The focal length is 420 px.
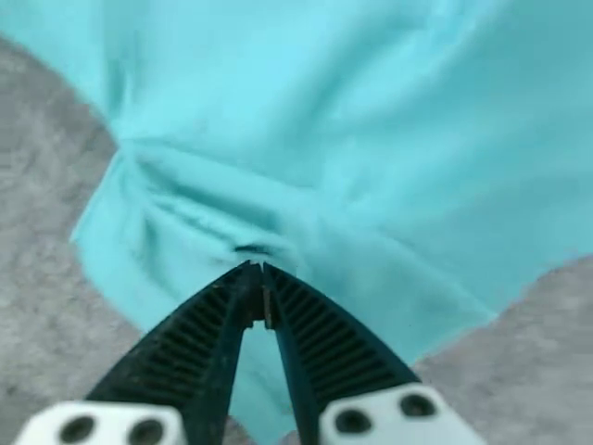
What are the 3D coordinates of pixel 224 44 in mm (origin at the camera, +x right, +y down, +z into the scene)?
(-18, -47, 116)

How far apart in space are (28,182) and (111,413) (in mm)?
80

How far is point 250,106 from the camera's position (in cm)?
12.1

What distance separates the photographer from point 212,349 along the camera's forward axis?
9.3cm

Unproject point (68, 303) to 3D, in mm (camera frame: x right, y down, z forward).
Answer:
(-72, 28, 137)

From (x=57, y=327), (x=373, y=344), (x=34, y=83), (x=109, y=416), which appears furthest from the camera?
(x=57, y=327)

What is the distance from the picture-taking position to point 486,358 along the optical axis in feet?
0.572

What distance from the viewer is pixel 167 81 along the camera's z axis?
0.117 meters

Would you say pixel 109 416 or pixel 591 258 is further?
pixel 591 258

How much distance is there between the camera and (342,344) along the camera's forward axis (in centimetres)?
9.5

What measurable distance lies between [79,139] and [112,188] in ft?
0.054

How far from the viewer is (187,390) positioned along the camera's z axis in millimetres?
83

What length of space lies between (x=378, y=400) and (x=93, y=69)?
0.353ft

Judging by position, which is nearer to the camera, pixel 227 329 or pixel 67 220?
pixel 227 329

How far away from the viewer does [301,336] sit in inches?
3.85

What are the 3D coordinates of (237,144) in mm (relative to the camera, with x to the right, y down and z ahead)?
(-16, -21, 124)

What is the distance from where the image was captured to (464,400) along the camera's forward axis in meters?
0.180

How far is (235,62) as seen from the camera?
0.386ft

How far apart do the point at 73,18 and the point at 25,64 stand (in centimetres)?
1.9

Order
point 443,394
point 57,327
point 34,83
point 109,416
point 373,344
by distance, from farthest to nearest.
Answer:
point 443,394 → point 57,327 → point 34,83 → point 373,344 → point 109,416

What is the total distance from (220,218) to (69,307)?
0.058m

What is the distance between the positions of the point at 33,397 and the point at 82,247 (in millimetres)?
59
